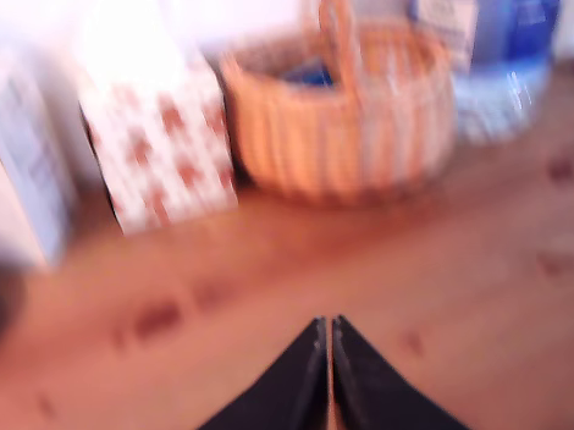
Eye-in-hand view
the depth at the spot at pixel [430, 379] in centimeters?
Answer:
About 37.7 centimetres
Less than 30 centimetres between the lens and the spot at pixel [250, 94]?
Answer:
No
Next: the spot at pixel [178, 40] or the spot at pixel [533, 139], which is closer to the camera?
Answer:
The spot at pixel [178, 40]
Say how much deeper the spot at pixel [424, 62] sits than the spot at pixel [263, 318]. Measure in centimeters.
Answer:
About 10.3 centimetres
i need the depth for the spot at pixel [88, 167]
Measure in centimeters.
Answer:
About 55.6 centimetres
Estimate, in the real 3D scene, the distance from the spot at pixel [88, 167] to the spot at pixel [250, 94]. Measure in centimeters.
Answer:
About 19.6 centimetres
